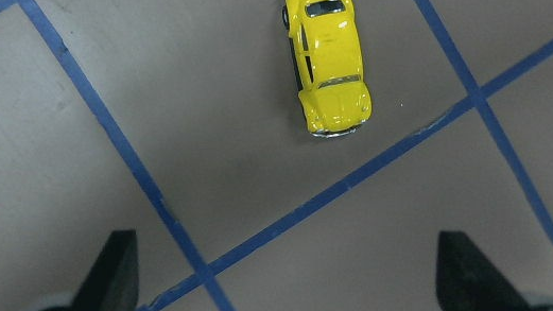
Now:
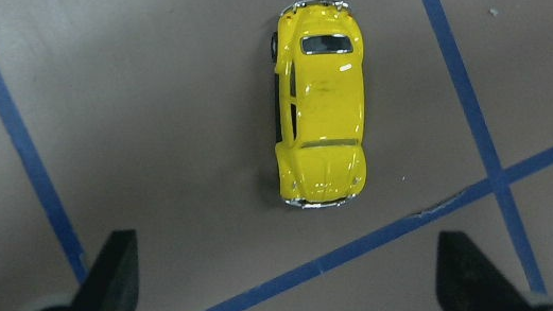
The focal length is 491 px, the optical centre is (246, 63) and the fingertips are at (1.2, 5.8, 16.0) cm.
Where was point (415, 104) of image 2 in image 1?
[401, 45]
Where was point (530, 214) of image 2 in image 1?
[506, 120]
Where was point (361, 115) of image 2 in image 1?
[359, 57]
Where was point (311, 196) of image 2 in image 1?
[332, 127]
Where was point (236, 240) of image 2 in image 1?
[279, 171]
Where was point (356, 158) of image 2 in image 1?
[361, 91]
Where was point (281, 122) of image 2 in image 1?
[300, 73]
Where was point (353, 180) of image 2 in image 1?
[362, 110]
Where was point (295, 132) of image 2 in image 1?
[312, 77]
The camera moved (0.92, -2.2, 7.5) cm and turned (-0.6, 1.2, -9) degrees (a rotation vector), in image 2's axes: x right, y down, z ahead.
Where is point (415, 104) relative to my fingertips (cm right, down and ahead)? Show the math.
Same point in image 1: (401, 45)
Lens distortion: small
Corrected for the turn = (401, 45) rotated by (0.6, -1.2, 9) degrees = (391, 64)
Shift in y = 64 − 104 = -40 px
Pixels from centre = 64 − 63 = 1 px
Depth = (focal length × move down − pixels from centre × move ahead) ÷ shift = (491 × (-2.2) − 1 × 7.5) ÷ (-40) = (-1080.2 − 7.5) ÷ (-40) = -1087.7 ÷ (-40) = 27.2 cm
Right of the camera = (x − centre x) × depth ÷ focal length = (415 − 246) × 27.2 ÷ 491 = 9.4 cm
Down from the camera = (y − centre y) × depth ÷ focal length = (104 − 63) × 27.2 ÷ 491 = 2.3 cm
Offset = (right, down, depth) − fingertips = (9.4, 2.3, 27.2) − (1.2, 5.8, 16.0) = (8.2, -3.5, 11.2) cm
Between the fingers? no
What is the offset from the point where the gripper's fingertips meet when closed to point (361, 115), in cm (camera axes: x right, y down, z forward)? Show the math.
Same point in image 1: (359, 57)
Lens distortion: small
Corrected for the turn = (359, 57) rotated by (0.6, -1.2, 9) degrees = (348, 69)
Shift in y = 69 − 115 = -46 px
Pixels from centre = 69 − 63 = 6 px
Depth = (focal length × move down − pixels from centre × move ahead) ÷ shift = (491 × (-2.2) − 6 × 7.5) ÷ (-46) = (-1080.2 − 45) ÷ (-46) = -1125.2 ÷ (-46) = 24.5 cm
Right of the camera = (x − centre x) × depth ÷ focal length = (361 − 246) × 24.5 ÷ 491 = 5.7 cm
Down from the camera = (y − centre y) × depth ÷ focal length = (115 − 63) × 24.5 ÷ 491 = 2.6 cm
Offset = (right, down, depth) − fingertips = (5.7, 2.6, 24.5) − (1.2, 5.8, 16.0) = (4.5, -3.2, 8.5) cm
Between the fingers? no
